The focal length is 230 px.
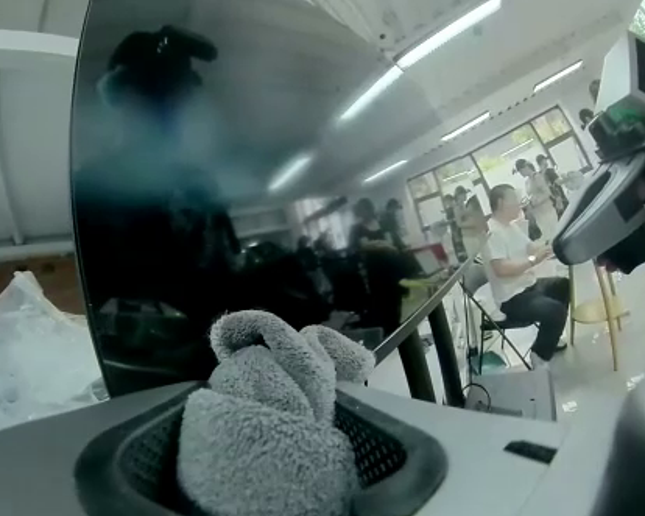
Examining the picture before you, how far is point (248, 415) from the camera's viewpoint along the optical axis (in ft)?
0.24

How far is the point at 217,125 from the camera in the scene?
150 millimetres

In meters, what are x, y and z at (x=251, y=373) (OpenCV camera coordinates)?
(-0.029, 0.050, 0.091)

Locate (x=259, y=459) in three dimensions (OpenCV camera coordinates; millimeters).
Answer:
(-18, 71, 65)

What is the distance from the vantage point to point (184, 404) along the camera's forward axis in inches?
3.08

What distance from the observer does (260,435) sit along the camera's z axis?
7.0 cm

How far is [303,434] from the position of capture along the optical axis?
0.243 ft

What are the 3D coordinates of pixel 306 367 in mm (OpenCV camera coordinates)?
(-6, 48, 97)

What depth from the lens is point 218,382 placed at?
88 millimetres

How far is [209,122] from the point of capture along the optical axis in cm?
14.5

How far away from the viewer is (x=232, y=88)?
16.8cm

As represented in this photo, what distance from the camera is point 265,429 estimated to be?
72 mm
